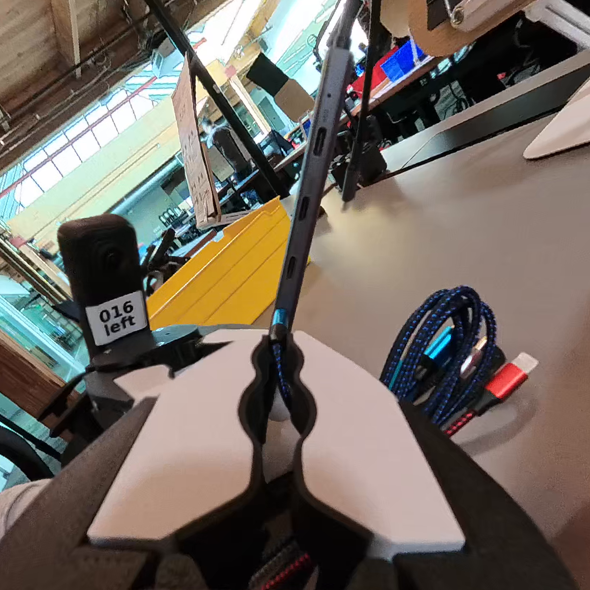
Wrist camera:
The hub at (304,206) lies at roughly 14 centimetres from the camera.
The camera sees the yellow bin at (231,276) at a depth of 52 centimetres.
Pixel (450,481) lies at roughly 7 centimetres from the camera.
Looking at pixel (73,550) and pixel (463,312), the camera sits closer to pixel (73,550).
